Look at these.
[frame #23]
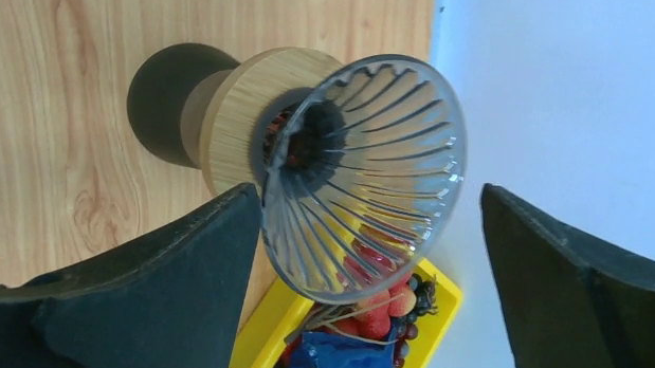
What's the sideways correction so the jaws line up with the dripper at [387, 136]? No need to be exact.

0.01 m to the right

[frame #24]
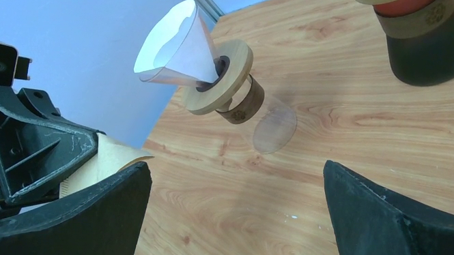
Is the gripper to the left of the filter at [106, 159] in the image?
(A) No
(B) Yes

A

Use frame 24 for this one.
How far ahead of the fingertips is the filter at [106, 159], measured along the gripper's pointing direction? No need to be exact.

0.03 m

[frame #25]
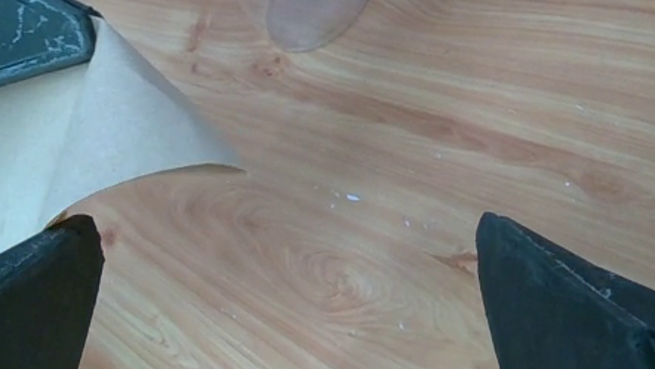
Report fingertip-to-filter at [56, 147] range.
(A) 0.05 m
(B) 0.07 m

B

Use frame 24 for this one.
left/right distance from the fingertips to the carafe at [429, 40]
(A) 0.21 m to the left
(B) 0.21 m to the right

B

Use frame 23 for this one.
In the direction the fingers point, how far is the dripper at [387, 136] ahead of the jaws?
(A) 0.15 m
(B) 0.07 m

B

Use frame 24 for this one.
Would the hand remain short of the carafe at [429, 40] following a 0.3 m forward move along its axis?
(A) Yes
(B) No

B

